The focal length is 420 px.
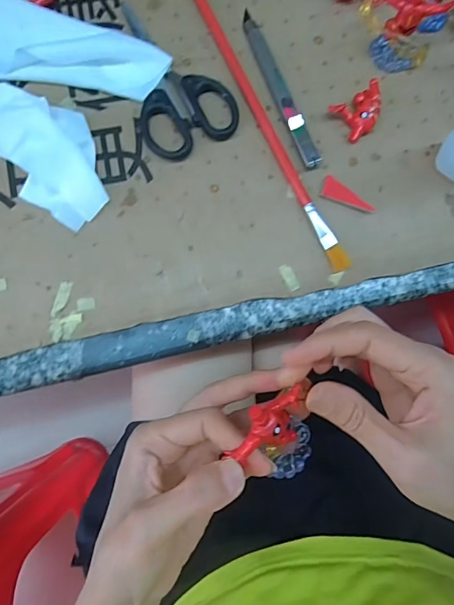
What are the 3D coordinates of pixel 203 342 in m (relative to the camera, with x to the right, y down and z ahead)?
(-0.016, 0.026, 0.284)

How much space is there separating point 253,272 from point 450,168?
6.07 inches

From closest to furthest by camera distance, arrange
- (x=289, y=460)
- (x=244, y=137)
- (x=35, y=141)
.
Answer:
(x=289, y=460)
(x=35, y=141)
(x=244, y=137)

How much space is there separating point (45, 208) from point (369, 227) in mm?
220

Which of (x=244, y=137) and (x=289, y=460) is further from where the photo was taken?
(x=244, y=137)

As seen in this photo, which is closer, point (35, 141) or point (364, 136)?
point (35, 141)

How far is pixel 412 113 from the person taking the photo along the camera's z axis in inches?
11.70

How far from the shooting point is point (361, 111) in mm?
285

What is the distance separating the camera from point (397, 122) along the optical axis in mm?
297

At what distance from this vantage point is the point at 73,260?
28.0 centimetres

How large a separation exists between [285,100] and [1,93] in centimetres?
19.4

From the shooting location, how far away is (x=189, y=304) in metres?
0.280

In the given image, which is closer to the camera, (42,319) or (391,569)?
(42,319)

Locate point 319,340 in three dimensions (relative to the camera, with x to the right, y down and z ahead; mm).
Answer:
(46, 19, 208)

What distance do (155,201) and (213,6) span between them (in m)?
0.159

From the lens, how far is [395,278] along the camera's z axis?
0.291m

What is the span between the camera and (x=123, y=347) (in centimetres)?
28.2

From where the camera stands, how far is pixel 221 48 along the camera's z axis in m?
0.302

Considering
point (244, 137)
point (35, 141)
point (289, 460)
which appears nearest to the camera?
point (289, 460)

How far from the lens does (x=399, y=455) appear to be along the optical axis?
0.197 meters

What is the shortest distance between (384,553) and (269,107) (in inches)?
13.57

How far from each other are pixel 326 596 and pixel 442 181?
0.296 meters

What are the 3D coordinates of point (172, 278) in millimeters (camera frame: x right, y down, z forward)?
(-36, -17, 281)
